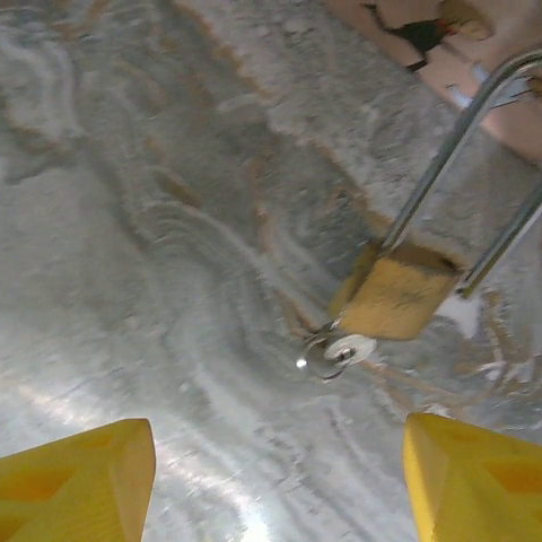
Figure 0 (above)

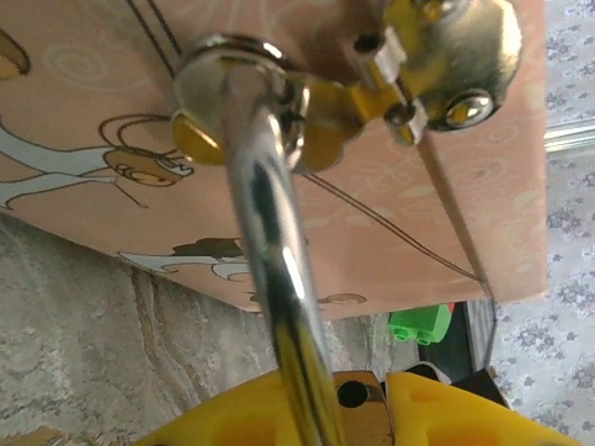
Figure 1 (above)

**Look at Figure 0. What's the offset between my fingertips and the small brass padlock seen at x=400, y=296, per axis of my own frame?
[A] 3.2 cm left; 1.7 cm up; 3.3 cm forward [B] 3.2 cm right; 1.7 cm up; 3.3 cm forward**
B

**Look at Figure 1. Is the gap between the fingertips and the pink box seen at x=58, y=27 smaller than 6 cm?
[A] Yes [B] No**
B

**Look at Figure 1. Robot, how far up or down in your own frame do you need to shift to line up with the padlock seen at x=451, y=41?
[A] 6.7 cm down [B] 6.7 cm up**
B

